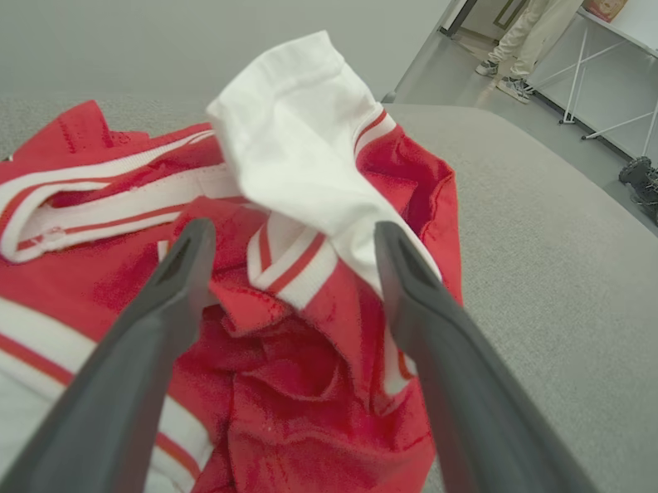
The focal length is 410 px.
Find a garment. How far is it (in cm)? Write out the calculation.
Position in the image: (528, 42)
Opposite edges: (523, 12), (559, 37)
Size in the image = √((559 − 523)² + (37 − 12)²) = 44 px
Actual size ≈ 29.6 cm
Depth = focal length × actual size ÷ size in the image = 410 × 29.6 ÷ 44 = 275.8 cm
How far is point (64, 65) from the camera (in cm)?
56.2
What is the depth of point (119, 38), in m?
0.58
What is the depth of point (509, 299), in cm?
34.2
